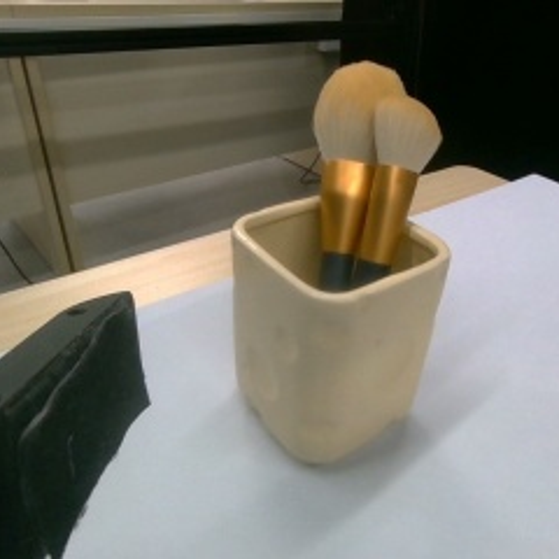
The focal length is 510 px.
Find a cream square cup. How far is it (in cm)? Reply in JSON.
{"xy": [331, 348], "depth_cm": 20.5}
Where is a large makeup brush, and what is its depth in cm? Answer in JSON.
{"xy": [362, 82], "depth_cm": 24.1}
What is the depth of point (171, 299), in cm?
36.1
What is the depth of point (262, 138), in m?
1.705
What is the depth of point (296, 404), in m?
0.229
